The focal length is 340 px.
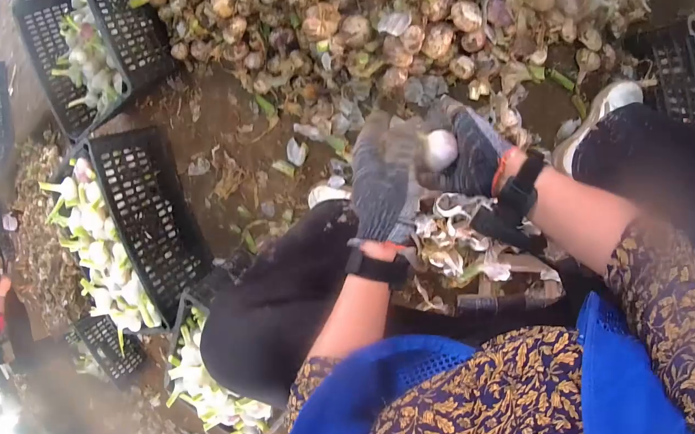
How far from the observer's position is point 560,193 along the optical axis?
0.935 feet

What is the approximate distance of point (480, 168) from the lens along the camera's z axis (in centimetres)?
33.7

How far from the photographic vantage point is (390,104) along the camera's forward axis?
0.576 m

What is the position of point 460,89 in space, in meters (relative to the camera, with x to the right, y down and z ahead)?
(0.194, -0.220, 0.540)

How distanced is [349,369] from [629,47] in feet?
2.336

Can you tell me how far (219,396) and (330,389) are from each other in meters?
0.542

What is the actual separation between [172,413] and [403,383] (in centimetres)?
146.2

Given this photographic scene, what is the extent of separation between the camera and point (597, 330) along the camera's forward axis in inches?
8.22

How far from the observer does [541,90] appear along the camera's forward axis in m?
0.517

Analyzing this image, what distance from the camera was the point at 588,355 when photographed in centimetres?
18.9

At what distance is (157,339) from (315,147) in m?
0.962

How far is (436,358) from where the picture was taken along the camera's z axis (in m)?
0.334

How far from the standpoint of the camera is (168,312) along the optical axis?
66.8 cm

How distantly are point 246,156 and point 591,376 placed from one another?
2.239 ft

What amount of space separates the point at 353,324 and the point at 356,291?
0.033 metres

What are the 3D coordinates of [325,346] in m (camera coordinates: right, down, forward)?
(-0.023, 0.129, 0.323)

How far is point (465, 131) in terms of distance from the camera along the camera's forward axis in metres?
0.341

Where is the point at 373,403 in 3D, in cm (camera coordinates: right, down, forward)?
(2.2, 18.9, 30.6)
